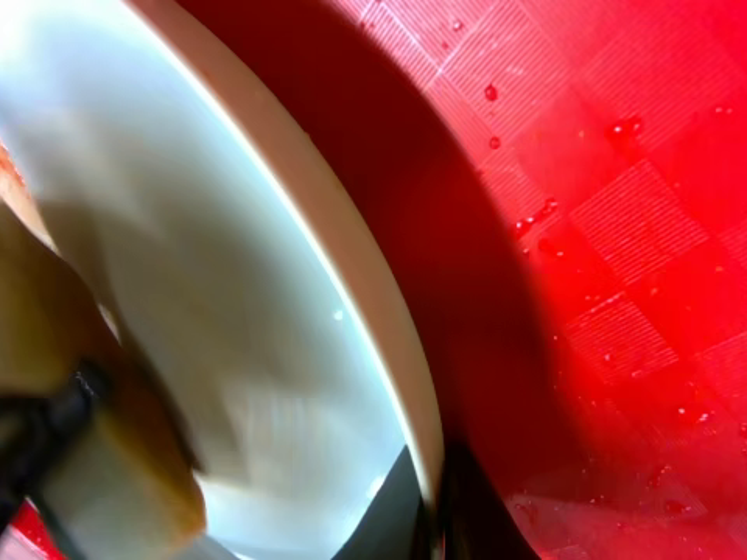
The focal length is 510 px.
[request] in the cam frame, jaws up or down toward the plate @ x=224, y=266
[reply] up
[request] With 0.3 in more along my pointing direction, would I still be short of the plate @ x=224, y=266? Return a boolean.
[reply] True
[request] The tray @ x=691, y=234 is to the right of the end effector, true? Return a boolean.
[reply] True
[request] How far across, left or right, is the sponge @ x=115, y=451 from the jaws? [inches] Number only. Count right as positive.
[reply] -3.0
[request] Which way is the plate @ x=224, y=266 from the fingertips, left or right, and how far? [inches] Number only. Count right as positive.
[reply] -1.6
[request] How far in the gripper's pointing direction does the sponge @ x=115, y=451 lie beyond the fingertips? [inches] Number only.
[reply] 0.7
